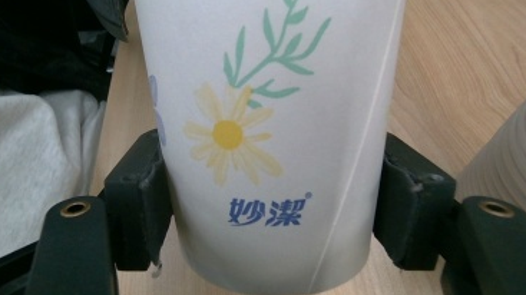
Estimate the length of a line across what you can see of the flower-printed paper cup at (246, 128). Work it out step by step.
True size ≈ 4.5 cm
Edge pixels: (159, 128), (384, 128)
Size in pixels = 384 - 159 = 225 px
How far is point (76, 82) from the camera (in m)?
0.33
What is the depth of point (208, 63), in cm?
5.2
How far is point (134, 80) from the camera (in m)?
0.31
